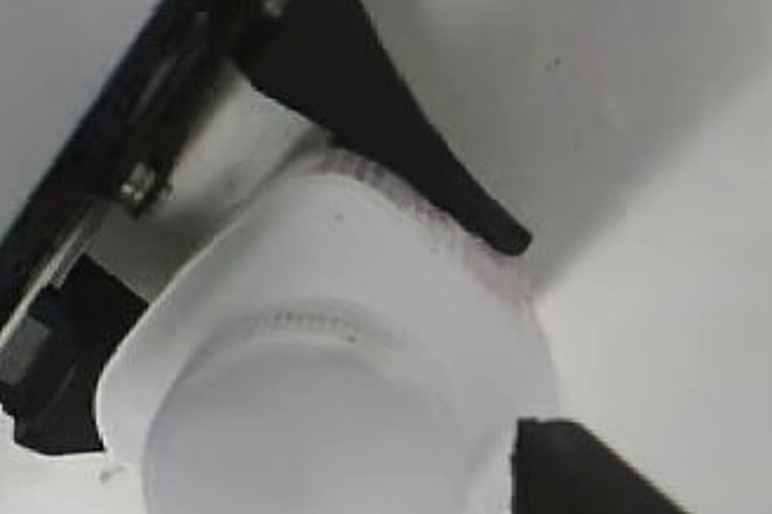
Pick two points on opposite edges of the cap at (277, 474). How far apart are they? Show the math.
Actual size ≈ 3.7 cm
Endpoints: (146, 474), (463, 474)
Size in the image = 463 - 146 = 317 px
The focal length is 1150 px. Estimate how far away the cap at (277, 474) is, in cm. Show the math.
Distance from the camera = focal length · actual size / size in the image = 1150 · 3.7 / 317 = 13.4 cm
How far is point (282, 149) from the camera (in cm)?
25.1
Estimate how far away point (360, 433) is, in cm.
13.3
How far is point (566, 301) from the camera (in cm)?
24.8
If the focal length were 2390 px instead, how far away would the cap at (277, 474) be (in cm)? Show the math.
Distance from the camera = focal length · actual size / size in the image = 2390 · 3.7 / 317 = 27.9 cm
